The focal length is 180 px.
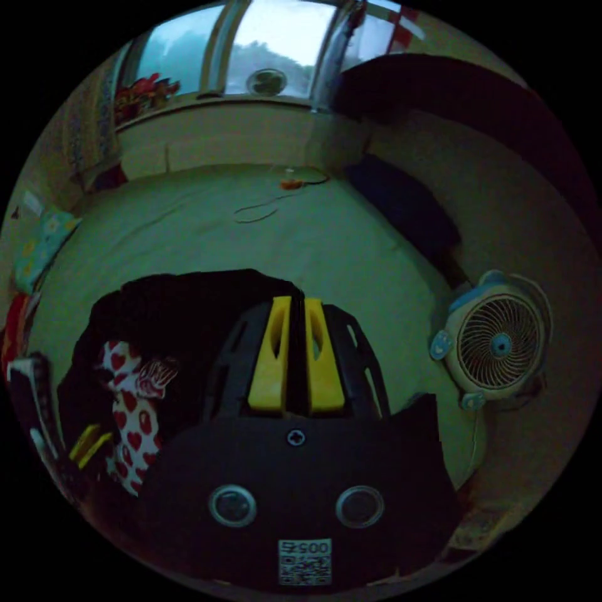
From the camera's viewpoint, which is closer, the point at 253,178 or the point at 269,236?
the point at 269,236

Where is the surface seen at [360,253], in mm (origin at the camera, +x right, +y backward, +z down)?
(231, -667, -211)

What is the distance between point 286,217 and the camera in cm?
71.6

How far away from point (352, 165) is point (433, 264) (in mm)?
969

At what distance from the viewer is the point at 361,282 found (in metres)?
0.581

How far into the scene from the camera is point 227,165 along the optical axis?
1024 millimetres

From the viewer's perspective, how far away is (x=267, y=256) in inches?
22.65

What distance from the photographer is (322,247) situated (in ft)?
2.110

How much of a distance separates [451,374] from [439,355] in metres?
0.104

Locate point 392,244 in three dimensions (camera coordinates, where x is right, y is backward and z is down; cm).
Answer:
(42.9, -75.1, -29.3)

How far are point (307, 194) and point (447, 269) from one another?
0.875 m

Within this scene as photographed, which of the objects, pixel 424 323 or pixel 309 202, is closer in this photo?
pixel 424 323

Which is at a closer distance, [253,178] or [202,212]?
[202,212]

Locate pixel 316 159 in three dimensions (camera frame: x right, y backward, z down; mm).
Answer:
(106, -1143, -1186)

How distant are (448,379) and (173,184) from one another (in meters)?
1.746

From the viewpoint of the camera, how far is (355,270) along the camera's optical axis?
607mm

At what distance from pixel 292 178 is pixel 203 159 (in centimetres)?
76.9

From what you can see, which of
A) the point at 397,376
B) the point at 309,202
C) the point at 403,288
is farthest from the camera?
the point at 309,202

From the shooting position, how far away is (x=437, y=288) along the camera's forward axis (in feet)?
2.149

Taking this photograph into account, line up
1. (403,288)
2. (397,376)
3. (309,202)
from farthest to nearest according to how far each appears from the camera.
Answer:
1. (309,202)
2. (403,288)
3. (397,376)

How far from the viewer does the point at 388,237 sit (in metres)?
0.778

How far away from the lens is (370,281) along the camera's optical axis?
0.591 metres

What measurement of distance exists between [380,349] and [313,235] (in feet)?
1.615
